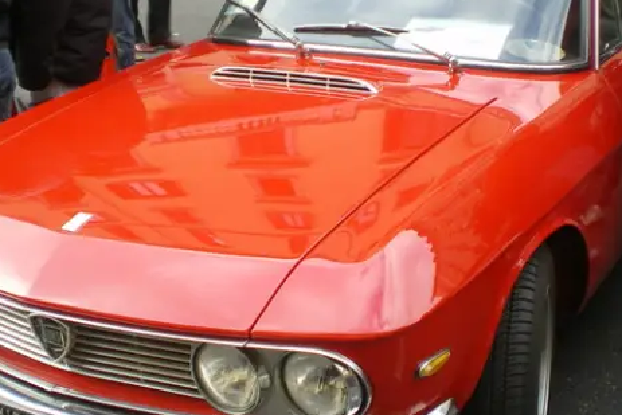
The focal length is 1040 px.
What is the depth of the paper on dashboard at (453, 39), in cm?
344.7
